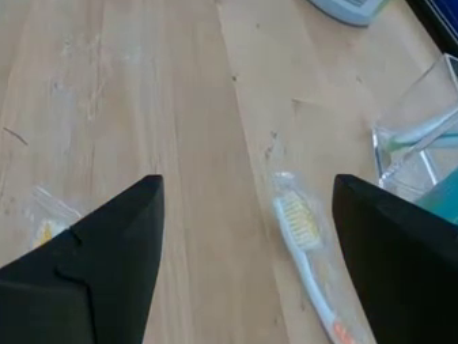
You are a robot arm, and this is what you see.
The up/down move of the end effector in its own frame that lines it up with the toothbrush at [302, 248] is 9 cm down.
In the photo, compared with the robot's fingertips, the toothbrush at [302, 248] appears lower.
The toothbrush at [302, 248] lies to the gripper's right.
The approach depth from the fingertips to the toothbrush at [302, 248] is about 10 cm.
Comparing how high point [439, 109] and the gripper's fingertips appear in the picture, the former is higher.
